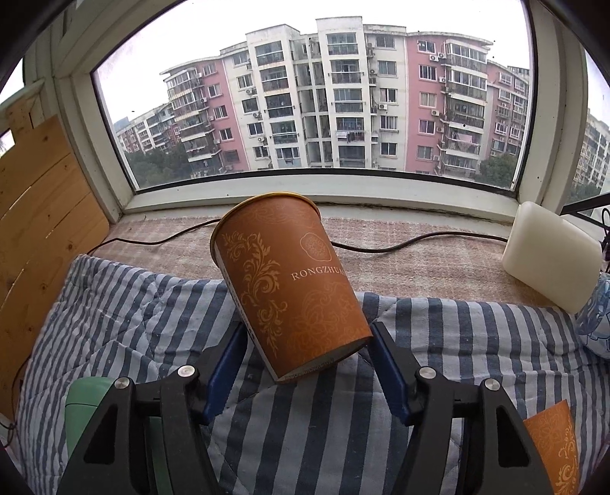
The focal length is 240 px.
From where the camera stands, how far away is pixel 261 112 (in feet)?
0.830

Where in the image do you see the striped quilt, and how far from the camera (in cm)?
(114, 312), 16.6 cm

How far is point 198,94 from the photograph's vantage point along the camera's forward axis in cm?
23.6

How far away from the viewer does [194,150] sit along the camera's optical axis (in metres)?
0.308

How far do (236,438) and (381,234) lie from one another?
202mm

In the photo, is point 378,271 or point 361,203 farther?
point 361,203

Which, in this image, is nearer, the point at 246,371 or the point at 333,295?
the point at 333,295

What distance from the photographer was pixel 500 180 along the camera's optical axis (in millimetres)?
225

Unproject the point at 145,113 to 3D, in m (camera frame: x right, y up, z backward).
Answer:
(-0.264, 0.247, -0.256)

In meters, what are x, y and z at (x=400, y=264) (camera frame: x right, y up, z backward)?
(0.079, 0.000, -0.185)

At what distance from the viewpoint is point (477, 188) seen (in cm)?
22.3

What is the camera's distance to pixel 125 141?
29.9 centimetres

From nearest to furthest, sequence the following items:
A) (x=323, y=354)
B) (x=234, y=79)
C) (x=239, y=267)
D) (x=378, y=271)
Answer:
(x=323, y=354), (x=239, y=267), (x=378, y=271), (x=234, y=79)

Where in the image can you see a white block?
[549,255]

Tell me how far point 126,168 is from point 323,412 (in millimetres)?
506

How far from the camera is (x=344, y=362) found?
0.125 meters

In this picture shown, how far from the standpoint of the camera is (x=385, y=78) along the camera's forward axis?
0.190 metres

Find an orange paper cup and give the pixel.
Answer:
[289,281]

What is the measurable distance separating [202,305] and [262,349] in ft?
0.271
